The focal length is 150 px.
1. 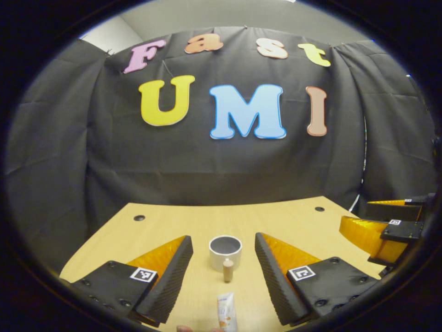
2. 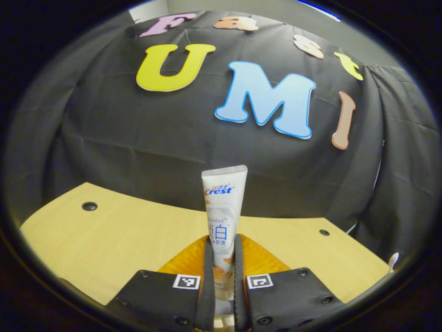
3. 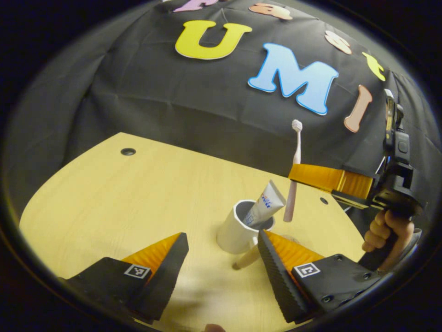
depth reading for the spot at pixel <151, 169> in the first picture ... 60 centimeters.
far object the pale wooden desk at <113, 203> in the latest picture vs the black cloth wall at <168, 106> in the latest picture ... The black cloth wall.
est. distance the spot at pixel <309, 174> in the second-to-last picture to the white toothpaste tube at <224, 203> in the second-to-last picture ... 76 centimeters.
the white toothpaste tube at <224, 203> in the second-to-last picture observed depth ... 9 centimeters.
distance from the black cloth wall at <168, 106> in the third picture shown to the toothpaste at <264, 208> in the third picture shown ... 78 centimeters.
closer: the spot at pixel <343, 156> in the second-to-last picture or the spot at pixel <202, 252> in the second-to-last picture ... The spot at pixel <202, 252> in the second-to-last picture.
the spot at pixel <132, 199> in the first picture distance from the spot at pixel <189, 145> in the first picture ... 43 centimeters.
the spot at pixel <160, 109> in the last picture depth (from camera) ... 75 centimeters.
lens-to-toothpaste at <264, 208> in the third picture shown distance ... 26 centimeters.
